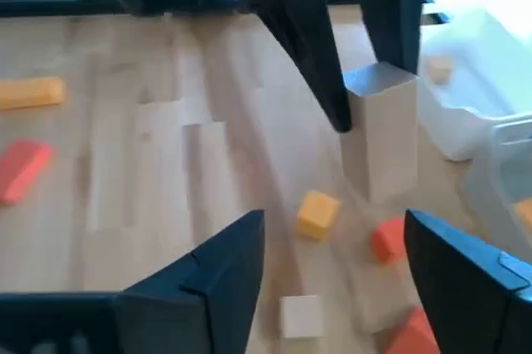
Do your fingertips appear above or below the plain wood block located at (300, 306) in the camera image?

above

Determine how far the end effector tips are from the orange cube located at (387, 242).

20.3 centimeters

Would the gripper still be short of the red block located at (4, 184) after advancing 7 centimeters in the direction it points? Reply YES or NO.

YES

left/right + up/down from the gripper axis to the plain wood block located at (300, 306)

1.5 centimeters to the left, 14.8 centimeters down

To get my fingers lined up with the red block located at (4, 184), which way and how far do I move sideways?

27.7 centimeters to the left

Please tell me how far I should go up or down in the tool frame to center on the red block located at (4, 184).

6.6 centimeters down

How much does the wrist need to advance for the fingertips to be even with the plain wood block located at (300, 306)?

12.2 centimeters

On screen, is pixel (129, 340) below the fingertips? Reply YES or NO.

YES

